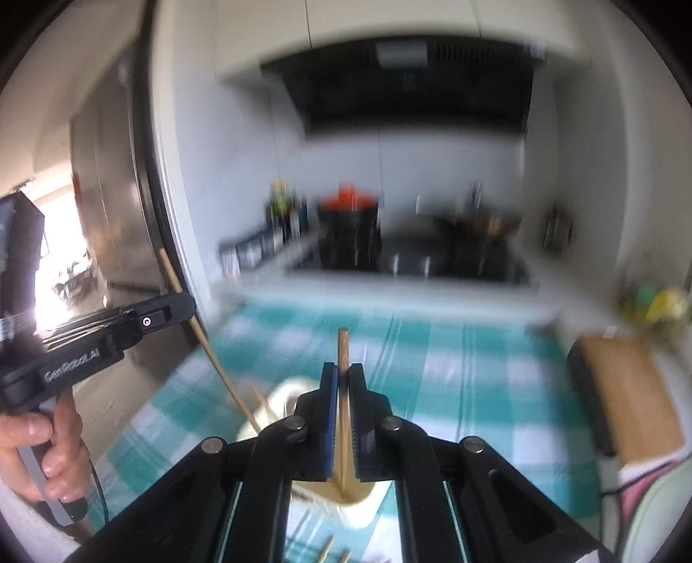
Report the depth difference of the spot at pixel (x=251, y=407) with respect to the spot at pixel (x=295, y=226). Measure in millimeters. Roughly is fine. -679 mm
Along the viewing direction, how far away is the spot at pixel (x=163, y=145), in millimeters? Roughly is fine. 533 mm
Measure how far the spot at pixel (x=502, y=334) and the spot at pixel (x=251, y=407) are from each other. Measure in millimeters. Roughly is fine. 561 mm
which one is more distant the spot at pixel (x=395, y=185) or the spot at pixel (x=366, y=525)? the spot at pixel (x=395, y=185)
